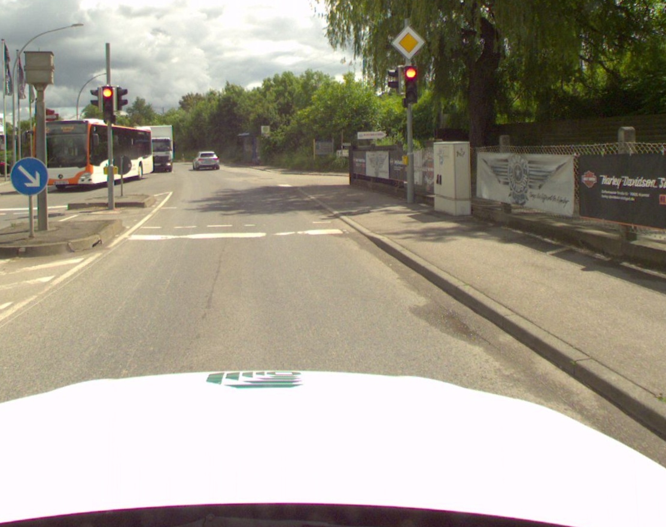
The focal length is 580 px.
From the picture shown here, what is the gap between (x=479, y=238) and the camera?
885 cm

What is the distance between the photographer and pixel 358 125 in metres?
39.9

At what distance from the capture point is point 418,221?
10786 mm

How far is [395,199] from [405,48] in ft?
12.5

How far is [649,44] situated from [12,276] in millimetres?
24787

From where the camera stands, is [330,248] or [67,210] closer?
[330,248]

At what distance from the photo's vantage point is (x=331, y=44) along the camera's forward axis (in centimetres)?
2032

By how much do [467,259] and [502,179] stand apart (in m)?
3.16

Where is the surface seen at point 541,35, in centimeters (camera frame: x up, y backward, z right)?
(742, -1936, 675)

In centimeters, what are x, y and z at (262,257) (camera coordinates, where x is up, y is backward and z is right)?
(9, -825, -103)

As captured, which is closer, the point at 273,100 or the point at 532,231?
the point at 532,231

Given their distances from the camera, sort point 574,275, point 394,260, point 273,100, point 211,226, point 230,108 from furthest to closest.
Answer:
1. point 230,108
2. point 273,100
3. point 211,226
4. point 394,260
5. point 574,275

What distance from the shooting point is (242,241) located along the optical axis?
31.4ft

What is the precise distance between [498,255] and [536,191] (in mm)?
1960

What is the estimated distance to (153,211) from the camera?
14.1 meters

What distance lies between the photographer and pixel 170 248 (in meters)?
8.90

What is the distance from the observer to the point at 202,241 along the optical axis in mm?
9565

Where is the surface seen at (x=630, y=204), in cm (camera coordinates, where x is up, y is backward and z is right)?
(71, -710, 327)

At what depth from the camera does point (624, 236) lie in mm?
7301

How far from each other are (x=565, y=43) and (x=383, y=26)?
5.83 m

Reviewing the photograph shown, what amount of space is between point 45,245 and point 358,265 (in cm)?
462

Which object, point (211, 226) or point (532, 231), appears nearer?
point (532, 231)

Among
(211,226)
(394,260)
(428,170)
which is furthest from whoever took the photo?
(428,170)
